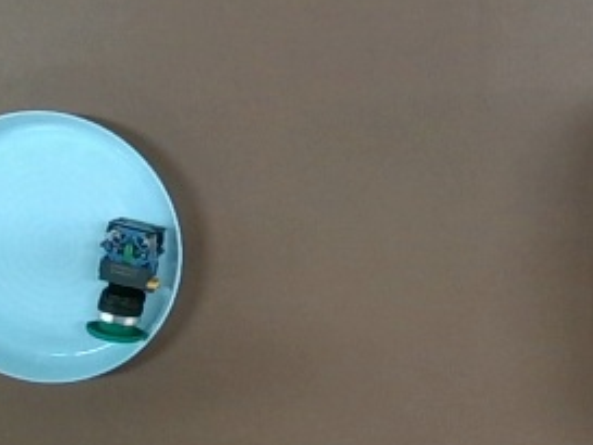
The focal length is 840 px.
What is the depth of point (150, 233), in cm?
55.6
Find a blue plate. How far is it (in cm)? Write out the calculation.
Location: (16, 200)
Edges: (45, 111), (45, 380)
Apparent size = 380 - 111 = 269 px
True size ≈ 18.3 cm
Distance from the camera = focal length * true size / apparent size = 840 * 18.3 / 269 = 57.1 cm
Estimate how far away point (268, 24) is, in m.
0.55
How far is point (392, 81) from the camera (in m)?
0.56
